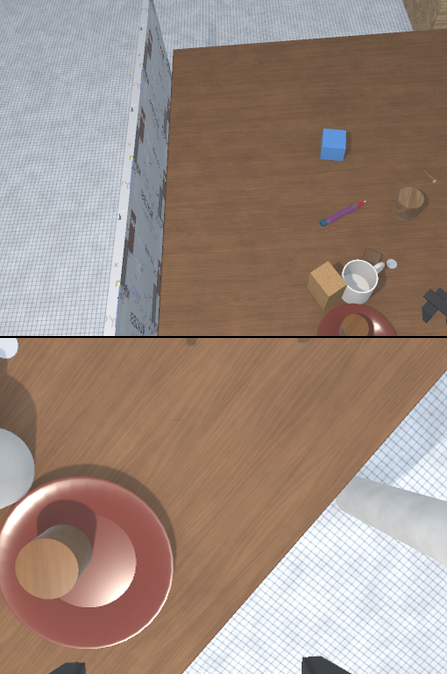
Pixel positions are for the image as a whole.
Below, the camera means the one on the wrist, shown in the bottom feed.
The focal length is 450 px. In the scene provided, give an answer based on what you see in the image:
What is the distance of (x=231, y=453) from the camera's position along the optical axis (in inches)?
16.10

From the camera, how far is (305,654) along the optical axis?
114.7 centimetres

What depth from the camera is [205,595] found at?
1.411ft

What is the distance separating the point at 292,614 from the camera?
112.5cm

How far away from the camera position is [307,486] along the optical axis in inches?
16.54

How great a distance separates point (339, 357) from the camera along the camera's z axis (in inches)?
15.85

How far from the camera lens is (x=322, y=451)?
41.6 centimetres

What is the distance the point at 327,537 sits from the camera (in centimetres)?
109.8

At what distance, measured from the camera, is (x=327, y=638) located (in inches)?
45.04
